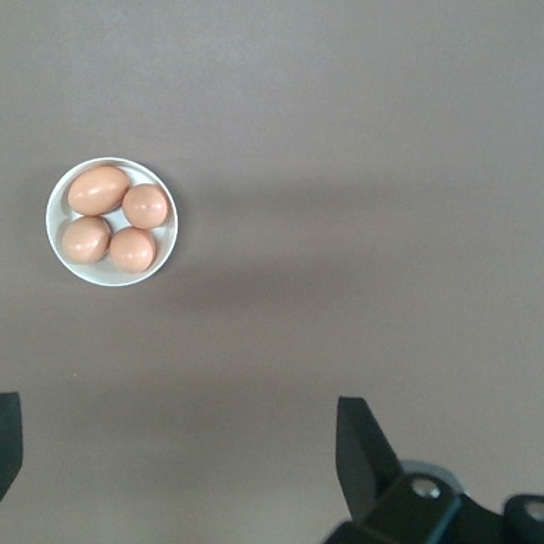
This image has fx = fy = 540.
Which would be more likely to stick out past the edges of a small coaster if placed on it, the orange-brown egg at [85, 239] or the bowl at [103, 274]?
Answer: the bowl
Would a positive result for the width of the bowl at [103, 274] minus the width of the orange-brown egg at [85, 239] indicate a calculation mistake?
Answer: no
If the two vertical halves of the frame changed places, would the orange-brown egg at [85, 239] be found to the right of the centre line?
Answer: yes
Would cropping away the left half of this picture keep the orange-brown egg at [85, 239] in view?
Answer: no
